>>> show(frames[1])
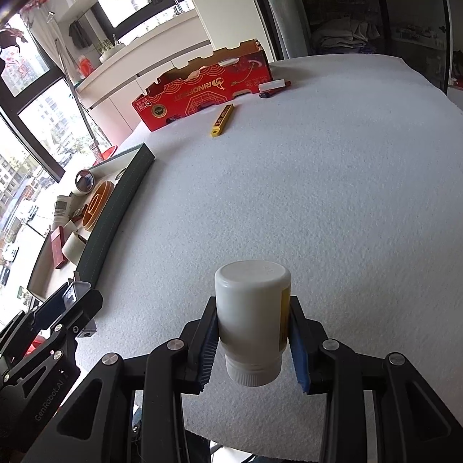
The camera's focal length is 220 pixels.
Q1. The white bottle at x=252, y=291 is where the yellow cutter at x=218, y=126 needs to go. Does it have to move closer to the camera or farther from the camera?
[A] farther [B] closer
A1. B

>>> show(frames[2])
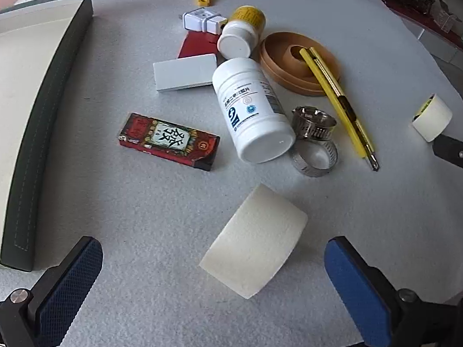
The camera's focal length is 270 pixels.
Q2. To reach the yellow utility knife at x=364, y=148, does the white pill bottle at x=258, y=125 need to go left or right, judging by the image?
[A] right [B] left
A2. A

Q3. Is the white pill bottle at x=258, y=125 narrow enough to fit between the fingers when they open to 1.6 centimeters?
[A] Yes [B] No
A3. B

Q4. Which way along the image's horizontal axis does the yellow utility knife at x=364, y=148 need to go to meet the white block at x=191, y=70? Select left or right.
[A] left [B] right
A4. A

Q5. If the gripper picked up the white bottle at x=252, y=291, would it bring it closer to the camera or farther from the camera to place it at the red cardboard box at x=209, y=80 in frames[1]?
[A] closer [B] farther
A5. B

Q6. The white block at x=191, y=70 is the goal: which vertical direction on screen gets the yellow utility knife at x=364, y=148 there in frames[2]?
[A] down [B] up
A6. B

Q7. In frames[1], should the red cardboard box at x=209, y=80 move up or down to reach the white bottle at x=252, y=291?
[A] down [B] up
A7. A

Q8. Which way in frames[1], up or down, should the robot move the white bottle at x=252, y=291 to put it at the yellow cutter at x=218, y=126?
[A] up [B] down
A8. A

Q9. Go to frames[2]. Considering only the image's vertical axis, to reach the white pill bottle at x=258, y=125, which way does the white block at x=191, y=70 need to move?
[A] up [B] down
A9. B

